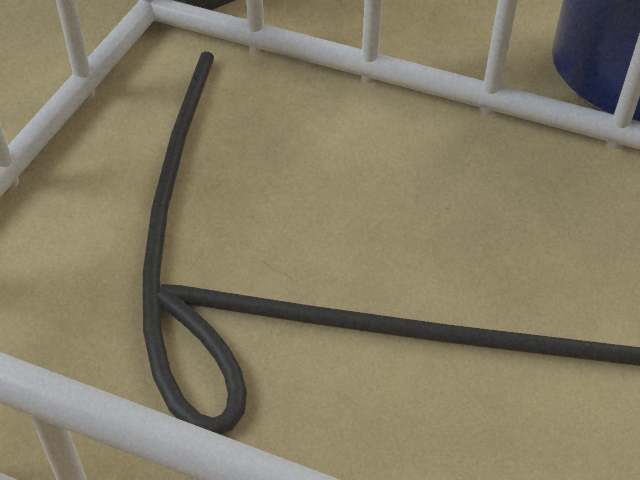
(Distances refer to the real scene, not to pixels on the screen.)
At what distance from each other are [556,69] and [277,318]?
0.155m

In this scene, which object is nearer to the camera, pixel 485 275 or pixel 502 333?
pixel 502 333

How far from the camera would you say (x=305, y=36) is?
37.0cm

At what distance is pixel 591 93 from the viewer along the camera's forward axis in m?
0.352

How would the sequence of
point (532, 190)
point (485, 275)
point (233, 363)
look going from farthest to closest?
1. point (532, 190)
2. point (485, 275)
3. point (233, 363)

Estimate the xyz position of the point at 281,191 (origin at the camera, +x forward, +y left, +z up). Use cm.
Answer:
(33.1, 1.3, 1.7)

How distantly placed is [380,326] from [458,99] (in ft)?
0.354

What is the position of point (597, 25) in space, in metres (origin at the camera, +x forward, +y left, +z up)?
(0.335, -0.096, 0.074)

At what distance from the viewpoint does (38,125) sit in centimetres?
33.6

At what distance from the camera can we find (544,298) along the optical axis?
0.302 metres

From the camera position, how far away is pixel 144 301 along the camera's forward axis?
0.294m

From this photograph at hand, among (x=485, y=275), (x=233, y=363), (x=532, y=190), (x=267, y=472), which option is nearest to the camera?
(x=267, y=472)

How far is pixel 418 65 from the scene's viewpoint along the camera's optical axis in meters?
0.359

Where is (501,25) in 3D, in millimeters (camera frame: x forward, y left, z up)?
(328, -61, 72)

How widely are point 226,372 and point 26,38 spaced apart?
7.23 inches

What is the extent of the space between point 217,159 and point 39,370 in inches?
6.23

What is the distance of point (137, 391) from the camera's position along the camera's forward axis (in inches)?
10.95

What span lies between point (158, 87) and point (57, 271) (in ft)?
0.304

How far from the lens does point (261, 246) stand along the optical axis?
0.315 meters

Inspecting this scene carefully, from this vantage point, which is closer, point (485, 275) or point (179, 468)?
point (179, 468)

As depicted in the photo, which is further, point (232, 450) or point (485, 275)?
point (485, 275)

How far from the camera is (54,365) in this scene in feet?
0.931

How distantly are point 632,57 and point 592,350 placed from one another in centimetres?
10.2
